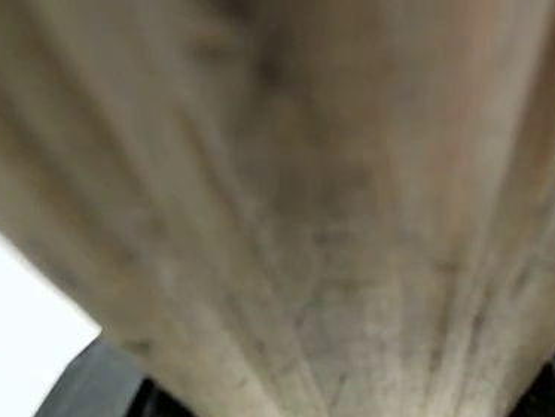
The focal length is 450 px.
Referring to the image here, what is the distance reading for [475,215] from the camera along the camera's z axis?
2.01 inches

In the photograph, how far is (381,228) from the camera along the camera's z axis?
0.174ft

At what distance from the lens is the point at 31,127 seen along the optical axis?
0.058 metres

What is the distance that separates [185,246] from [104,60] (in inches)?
0.90

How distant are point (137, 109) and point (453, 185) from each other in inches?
1.47

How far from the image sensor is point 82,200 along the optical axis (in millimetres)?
59

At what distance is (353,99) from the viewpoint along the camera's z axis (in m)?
0.050

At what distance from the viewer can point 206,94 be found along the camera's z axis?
5.3 cm

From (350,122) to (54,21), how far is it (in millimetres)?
34

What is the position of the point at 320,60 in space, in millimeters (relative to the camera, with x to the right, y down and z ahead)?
(5, -16, 50)

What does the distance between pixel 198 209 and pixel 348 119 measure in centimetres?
2.1

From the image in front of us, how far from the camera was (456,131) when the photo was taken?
0.049 m

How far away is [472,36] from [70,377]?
0.067m

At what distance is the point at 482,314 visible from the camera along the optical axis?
0.182 feet

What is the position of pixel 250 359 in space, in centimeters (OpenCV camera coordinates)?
(-0.3, 2.0, 6.2)

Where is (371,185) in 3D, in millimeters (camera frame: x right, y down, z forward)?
(11, -3, 52)

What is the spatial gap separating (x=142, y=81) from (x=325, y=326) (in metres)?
0.037

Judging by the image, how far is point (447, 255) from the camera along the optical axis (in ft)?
0.174
